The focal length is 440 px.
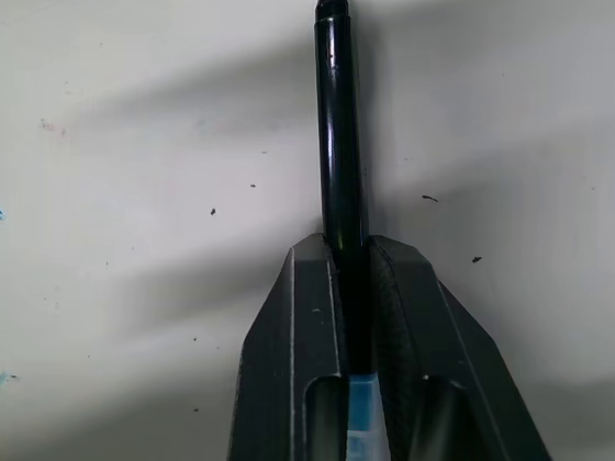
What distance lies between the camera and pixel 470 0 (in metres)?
0.099

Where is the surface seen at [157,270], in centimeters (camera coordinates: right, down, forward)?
(-3.7, 1.0, 10.4)

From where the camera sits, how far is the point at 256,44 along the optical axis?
10.3 cm

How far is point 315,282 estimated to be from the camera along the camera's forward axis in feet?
0.244

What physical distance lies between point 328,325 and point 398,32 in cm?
7.0

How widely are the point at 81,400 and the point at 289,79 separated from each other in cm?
9.3

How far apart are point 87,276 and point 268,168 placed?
0.052m

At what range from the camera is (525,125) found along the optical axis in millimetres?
100

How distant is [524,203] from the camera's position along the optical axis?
100 millimetres

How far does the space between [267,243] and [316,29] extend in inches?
1.91

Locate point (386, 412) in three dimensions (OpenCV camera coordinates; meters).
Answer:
(0.014, 0.032, 0.077)

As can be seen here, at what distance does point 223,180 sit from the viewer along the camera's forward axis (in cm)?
10.4

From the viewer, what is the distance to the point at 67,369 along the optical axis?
104mm

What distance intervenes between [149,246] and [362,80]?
2.52 inches

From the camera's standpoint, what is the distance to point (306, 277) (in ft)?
0.249

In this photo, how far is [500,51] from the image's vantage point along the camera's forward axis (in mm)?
100

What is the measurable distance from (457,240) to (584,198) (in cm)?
3.1

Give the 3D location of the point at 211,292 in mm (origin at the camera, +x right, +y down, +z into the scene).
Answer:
(-23, 15, 104)
